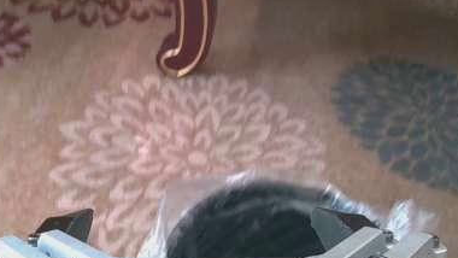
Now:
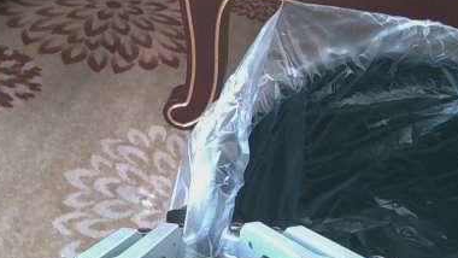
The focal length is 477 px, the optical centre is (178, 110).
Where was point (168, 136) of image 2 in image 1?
[162, 85]
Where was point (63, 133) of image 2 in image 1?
[55, 88]
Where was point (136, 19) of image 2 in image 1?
out of view
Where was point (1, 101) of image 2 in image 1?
out of view
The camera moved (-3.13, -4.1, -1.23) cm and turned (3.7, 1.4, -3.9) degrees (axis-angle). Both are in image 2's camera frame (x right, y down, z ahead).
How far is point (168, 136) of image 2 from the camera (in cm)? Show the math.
Match in image 1: (162, 85)
Lens distortion: small
Corrected for the turn = (162, 85) rotated by (-3.7, -1.4, 3.9) degrees = (151, 114)
Parallax in y = 114 - 136 = -22 px
Pixels from centre = 114 - 110 = 4 px
Depth = (focal length * move down - pixels from centre * move ahead) / parallax = (477 * (-4.1) - 4 * (-1.23)) / (-22) = (-1955.7 - (-4.92)) / (-22) = -1950.78 / (-22) = 88.7 cm
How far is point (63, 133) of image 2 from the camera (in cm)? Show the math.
Match in image 1: (55, 88)
Lens distortion: small
Corrected for the turn = (55, 88) rotated by (-3.7, -1.4, 3.9) degrees = (43, 110)
Parallax in y = 110 - 133 = -23 px
Pixels from centre = 110 - 110 = 0 px
Depth = (focal length * move down - pixels from centre * move ahead) / parallax = (477 * (-4.1) - 0 * (-1.23)) / (-23) = (-1955.7 - 0) / (-23) = -1955.7 / (-23) = 85.0 cm
